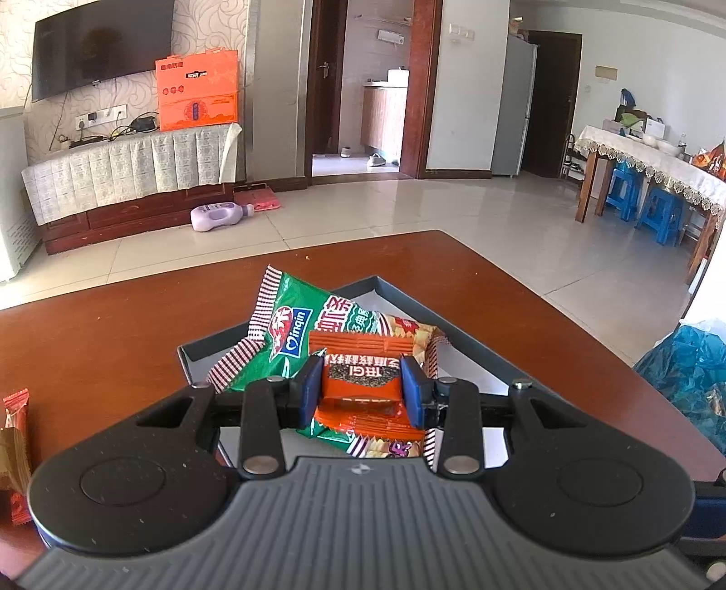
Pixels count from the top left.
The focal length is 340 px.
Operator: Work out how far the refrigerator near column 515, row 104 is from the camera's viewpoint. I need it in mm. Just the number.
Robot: 2885
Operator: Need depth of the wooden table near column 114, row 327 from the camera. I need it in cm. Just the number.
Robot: 26.5
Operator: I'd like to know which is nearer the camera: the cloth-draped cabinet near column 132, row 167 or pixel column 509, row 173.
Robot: cloth-draped cabinet near column 132, row 167
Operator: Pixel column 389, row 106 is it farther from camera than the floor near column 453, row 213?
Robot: Yes.
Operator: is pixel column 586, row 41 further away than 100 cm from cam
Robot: Yes.
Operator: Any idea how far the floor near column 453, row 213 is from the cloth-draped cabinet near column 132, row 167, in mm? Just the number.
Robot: 1900
